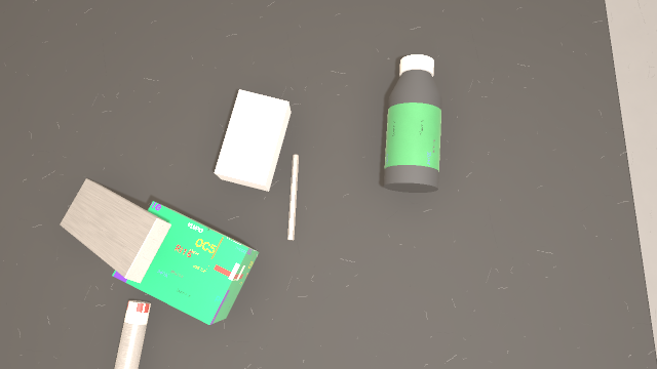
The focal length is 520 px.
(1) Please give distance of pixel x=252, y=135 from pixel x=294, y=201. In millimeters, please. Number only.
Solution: 69
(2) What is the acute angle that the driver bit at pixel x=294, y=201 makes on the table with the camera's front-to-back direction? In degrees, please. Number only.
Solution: 1
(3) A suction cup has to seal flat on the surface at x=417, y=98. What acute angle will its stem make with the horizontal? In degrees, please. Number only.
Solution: 86
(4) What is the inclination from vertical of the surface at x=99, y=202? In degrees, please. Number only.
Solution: 49
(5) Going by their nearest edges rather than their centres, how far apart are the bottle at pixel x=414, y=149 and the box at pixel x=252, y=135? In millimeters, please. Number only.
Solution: 87
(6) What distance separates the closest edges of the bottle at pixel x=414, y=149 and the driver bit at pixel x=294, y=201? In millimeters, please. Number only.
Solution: 78
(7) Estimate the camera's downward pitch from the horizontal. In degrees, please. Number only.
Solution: 80
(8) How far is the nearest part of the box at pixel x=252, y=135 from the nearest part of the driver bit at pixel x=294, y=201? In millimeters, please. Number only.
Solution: 12
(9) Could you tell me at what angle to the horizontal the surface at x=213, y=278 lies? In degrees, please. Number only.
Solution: 0
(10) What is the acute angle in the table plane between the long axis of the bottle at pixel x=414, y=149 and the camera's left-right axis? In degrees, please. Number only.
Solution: 86
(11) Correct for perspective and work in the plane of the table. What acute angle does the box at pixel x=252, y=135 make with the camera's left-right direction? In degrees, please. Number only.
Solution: 76
